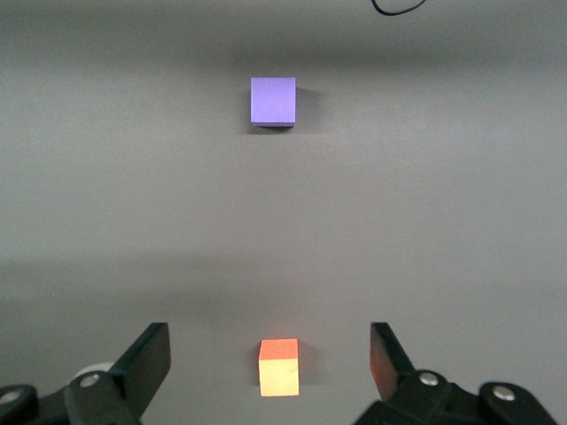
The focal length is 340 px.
Q: The orange block seen at (279,365) is how far from the camera, in centimeters? Tell me briefly.
A: 53.2 centimetres.
Q: Quick one: is the orange block seen at (279,365) under 14 centimetres wide? True or false?
A: true
Q: Length of the straight line joining the orange block seen at (279,365) and the purple block seen at (273,99), in centimeters? Tell me briefly.
A: Looks like 39.7 centimetres.
